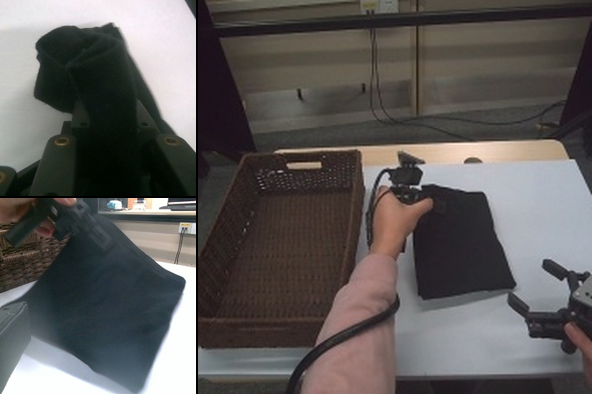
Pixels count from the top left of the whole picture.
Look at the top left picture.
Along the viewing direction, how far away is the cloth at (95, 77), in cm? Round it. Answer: 8 centimeters.
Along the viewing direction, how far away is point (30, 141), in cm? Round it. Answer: 16 centimeters.
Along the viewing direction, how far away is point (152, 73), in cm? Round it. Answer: 27 centimeters.
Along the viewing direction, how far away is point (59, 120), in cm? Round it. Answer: 18 centimeters.
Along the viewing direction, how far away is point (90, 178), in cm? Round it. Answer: 8 centimeters.
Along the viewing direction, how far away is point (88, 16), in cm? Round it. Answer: 24 centimeters.
